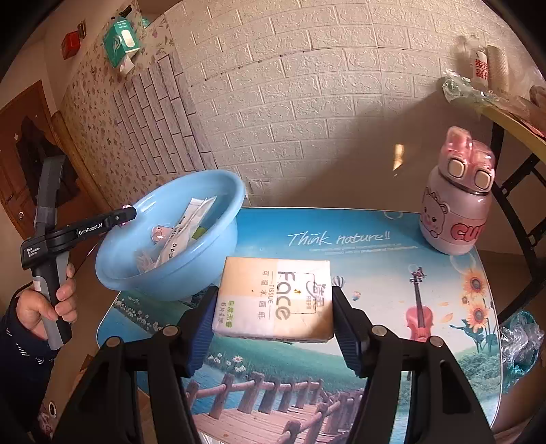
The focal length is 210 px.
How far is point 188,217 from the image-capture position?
31.7cm

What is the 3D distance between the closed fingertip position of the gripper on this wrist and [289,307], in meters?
0.029

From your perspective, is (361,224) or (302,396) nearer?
(302,396)

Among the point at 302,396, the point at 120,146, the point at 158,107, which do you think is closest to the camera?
the point at 302,396

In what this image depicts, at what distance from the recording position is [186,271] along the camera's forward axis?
212 millimetres

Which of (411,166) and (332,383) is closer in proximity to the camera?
(332,383)

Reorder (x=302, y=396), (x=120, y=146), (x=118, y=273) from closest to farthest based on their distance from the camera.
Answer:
(x=302, y=396)
(x=118, y=273)
(x=120, y=146)

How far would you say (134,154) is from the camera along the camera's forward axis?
1006 millimetres

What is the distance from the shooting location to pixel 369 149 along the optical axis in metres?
0.598

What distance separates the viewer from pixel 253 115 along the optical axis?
65.6cm

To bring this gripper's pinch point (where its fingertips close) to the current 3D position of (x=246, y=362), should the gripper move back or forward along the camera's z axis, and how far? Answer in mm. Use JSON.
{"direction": "forward", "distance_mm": 59}

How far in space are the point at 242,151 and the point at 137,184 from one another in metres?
0.941

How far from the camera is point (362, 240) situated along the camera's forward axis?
279 millimetres

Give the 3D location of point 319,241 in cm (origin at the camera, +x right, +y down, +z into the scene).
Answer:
(6.6, 1.0, 29.7)

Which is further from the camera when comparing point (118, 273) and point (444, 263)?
point (118, 273)

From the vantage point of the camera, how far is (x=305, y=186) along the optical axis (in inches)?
31.64

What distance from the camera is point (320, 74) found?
0.479 m

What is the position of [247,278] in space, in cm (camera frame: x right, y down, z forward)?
(-1.4, 2.4, 11.1)

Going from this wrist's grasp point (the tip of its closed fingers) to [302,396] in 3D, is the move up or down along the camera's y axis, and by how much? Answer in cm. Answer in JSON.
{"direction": "down", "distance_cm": 11.3}

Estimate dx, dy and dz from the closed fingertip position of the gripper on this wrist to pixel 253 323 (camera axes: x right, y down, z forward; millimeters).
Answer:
(-11, 7, -33)

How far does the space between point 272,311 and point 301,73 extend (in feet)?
2.191

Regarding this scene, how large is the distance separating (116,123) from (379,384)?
1.465 metres

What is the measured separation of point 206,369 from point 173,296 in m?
0.101

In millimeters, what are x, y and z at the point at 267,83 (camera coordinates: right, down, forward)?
(-20, -493, 551)

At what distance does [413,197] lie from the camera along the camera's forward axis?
646 mm

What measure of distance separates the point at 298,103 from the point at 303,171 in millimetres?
258

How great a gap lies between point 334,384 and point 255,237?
24.0cm
